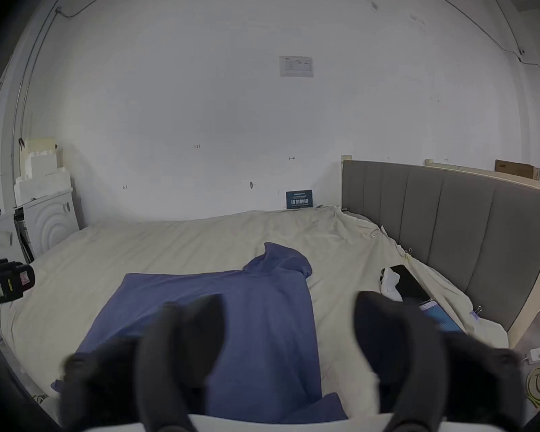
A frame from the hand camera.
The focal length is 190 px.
please estimate depth for the point at (216, 47)
a: 1.324 metres
b: 0.944 metres
Answer:
b
Is the distance from the camera to the shirt at pixel (246, 318) smaller than the distance from the camera to the point at (379, 100)?
a: Yes
b: No
Answer:
a
How much distance separates the camera from the point at (301, 222)?
a: 1.481 metres
b: 0.958 metres
Answer:
b
Estimate the true distance between the point at (301, 222) and the shirt at pixel (246, 318).
a: 0.287 metres
b: 0.624 metres
Answer:
b
